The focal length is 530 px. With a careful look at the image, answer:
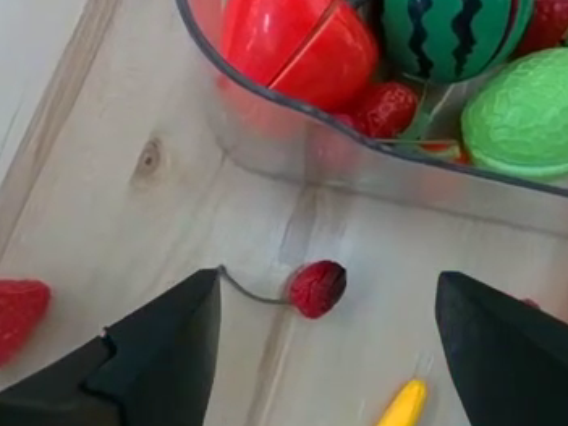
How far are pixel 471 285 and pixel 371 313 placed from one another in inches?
4.79

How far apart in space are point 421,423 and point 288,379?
5.8cm

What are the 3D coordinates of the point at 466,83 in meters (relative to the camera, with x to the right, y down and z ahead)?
(0.073, -0.052, 0.207)

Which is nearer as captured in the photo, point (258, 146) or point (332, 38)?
point (332, 38)

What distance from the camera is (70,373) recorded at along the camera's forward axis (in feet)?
0.21

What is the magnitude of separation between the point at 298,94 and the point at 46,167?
10.2cm

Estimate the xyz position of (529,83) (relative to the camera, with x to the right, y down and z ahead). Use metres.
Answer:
(0.092, -0.048, 0.194)

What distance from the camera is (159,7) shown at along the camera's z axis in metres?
0.22

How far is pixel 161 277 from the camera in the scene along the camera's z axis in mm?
203

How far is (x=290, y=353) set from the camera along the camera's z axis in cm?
20.8

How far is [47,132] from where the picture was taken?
20.3 cm

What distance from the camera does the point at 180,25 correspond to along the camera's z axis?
0.22 metres

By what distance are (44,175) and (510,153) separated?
0.18 m

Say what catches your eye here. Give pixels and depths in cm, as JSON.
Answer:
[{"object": "tiny red cherry", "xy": [316, 289], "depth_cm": 19.5}]

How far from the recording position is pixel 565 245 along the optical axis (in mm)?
234

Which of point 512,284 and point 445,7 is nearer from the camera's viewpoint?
point 445,7

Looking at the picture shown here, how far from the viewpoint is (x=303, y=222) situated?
215mm

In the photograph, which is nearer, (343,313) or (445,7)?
(445,7)
